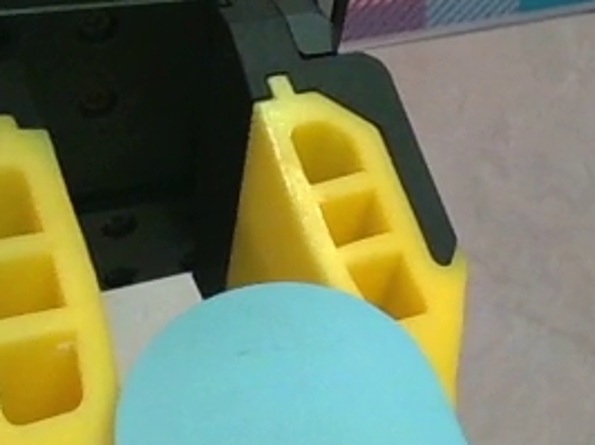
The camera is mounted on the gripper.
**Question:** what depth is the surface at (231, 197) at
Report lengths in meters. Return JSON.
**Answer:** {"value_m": 0.16}

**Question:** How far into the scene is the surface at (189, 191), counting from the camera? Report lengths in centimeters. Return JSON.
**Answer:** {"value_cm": 18}

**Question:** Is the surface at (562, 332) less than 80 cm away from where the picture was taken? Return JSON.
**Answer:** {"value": true}

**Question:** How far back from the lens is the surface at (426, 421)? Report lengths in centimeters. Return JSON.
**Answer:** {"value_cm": 10}

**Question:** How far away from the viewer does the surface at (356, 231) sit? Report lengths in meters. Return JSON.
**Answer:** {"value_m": 0.14}

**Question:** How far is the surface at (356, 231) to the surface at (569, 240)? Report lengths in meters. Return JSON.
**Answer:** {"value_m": 0.44}

